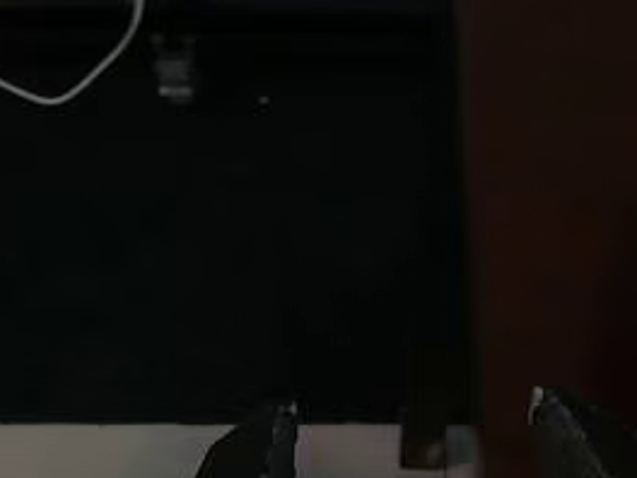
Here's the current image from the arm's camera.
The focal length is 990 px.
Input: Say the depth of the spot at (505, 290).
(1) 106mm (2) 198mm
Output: (2)
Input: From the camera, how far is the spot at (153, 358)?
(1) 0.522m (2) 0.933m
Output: (2)
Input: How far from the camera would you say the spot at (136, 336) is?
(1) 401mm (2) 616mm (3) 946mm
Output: (3)
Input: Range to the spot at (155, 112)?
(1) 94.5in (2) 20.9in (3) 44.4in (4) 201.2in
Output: (3)
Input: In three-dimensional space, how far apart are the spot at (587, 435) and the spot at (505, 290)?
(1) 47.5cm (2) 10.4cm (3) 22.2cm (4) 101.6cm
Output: (2)
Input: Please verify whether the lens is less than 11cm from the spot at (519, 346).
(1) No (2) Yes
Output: (1)
